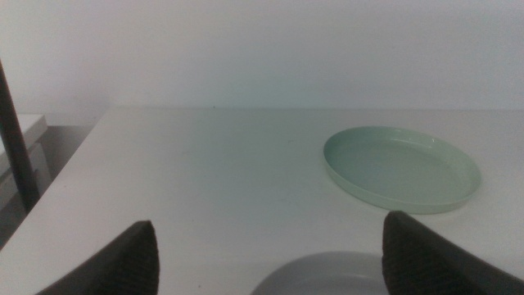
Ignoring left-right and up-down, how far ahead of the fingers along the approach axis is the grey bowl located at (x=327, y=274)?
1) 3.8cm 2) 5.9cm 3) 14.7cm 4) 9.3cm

3)

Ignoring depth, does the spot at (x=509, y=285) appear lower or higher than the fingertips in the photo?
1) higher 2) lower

2)

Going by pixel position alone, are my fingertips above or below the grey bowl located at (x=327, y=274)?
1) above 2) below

1)

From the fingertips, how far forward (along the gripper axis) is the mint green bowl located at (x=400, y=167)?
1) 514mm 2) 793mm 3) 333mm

3)

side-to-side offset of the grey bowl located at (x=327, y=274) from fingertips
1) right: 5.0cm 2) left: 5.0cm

1)

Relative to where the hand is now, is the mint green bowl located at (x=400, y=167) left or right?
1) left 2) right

2)

